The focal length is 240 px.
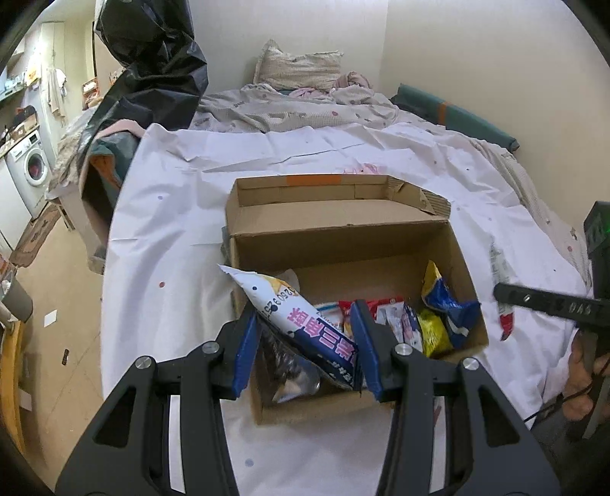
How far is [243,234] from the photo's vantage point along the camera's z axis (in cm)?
22.7

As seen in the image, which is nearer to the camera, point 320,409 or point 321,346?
point 321,346

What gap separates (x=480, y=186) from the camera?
601mm

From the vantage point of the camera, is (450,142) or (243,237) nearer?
(243,237)

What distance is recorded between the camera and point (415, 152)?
2.302 feet

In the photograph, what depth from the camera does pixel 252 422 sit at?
20.9 centimetres

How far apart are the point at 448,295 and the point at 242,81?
1582mm

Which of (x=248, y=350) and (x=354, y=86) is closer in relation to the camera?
(x=248, y=350)

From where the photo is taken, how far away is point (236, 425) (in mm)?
203

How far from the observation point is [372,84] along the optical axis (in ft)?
4.89

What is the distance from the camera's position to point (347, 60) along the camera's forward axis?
1298 mm

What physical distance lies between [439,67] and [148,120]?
160.2 cm

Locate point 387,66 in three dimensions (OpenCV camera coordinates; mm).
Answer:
(632, -1394, 1365)

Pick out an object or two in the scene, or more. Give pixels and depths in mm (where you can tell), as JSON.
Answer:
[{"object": "black bag", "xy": [153, 57]}, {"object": "white sheet", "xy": [172, 229], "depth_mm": 385}, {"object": "pillow", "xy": [301, 69], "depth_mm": 1183}, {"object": "washing machine", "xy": [34, 168]}, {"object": "open cardboard box", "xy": [343, 233], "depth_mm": 260}]

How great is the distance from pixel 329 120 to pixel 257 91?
550 mm

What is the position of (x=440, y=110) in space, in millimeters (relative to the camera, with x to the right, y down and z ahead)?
(780, -778, 1035)

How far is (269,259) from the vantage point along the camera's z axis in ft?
0.93
